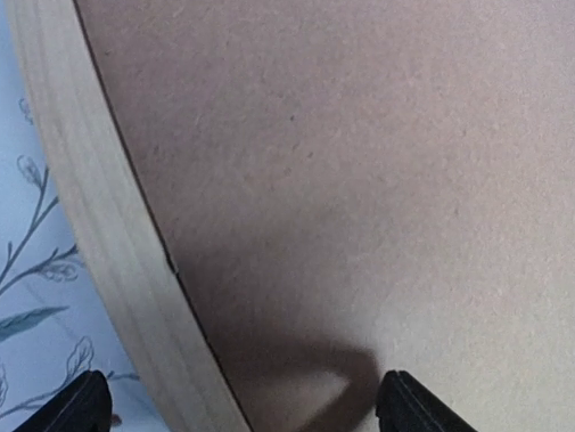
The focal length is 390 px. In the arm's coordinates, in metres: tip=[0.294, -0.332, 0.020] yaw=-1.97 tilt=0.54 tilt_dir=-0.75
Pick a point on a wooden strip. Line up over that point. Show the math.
Wooden strip: at (118, 243)
Where the gripper would land: (245, 395)
Gap right in the picture ~ -0.030 m
Gap up in the picture ~ 0.041 m
Picture right, in the arm's axes = (cos(yaw), sin(yaw)) = (cos(-1.97), sin(-1.97)) = (-0.389, -0.921)
Picture up, in the arm's axes = (-sin(yaw), cos(yaw)) = (0.921, -0.389)
Move = gap right * picture right + gap up * picture up = -0.030 * (-0.389, -0.921) + 0.041 * (0.921, -0.389) = (0.049, 0.012) m
Target = tip + move = (0.294, -0.332) + (0.049, 0.012) = (0.343, -0.320) m
Length of the move = sqrt(0.049**2 + 0.012**2) = 0.050 m
Lined up before the move (within 0.02 m)? 0.050 >= 0.02, so no
